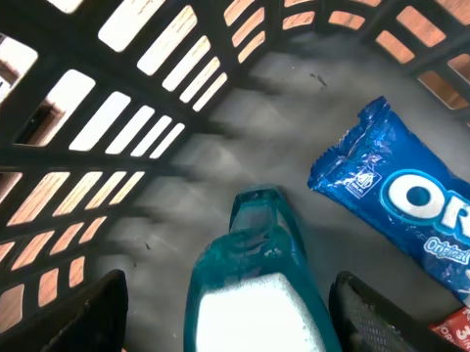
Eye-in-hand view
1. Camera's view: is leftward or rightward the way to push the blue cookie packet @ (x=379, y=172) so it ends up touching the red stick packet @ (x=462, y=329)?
rightward
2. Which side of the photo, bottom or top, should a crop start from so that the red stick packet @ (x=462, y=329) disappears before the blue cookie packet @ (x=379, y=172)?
bottom
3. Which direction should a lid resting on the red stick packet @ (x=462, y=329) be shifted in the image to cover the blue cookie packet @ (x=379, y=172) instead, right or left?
left
